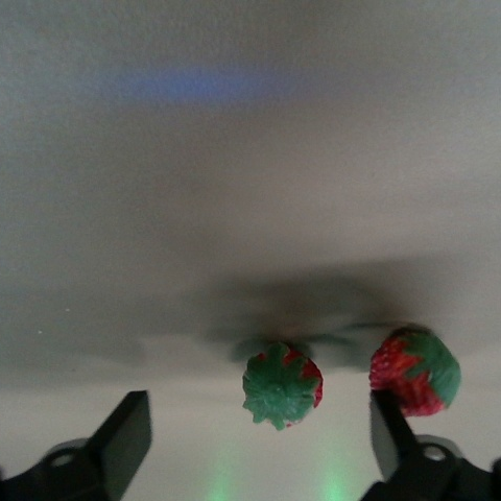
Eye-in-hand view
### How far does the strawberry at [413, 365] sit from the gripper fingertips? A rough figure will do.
6 centimetres.

